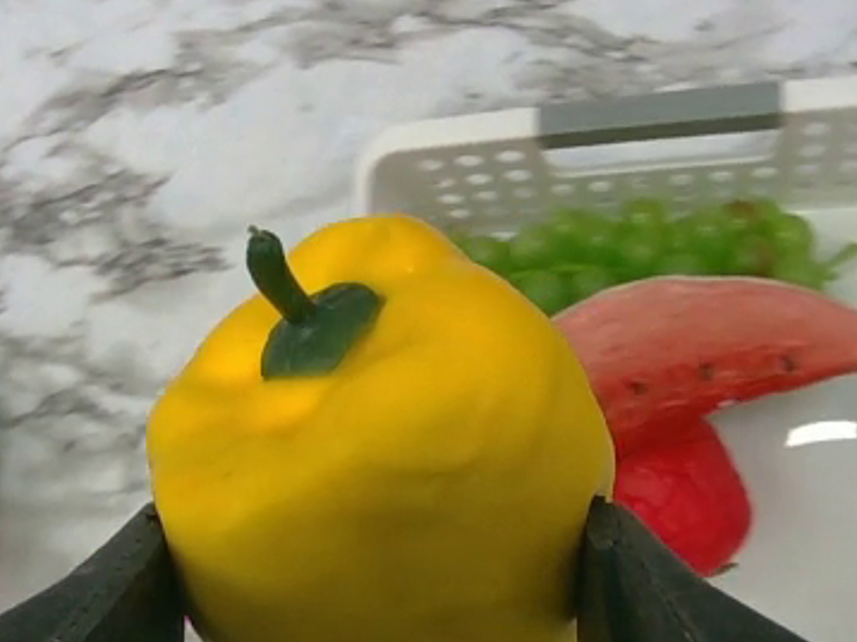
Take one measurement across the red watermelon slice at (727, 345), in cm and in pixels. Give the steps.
Actual size ≈ 4.3 cm
Endpoints: (704, 278), (746, 400)
Size in pixels = sqrt((746 - 704)^2 + (400 - 278)^2) = 129 px
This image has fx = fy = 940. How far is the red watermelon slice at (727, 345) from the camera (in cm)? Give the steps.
Distance from the camera = focal length * actual size / size in pixels = 940 * 4.3 / 129 = 31.3 cm
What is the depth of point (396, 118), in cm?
42.2
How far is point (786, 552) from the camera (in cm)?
35.6
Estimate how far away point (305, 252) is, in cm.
15.7
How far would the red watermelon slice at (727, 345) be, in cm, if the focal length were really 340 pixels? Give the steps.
Distance from the camera = focal length * actual size / size in pixels = 340 * 4.3 / 129 = 11.3 cm
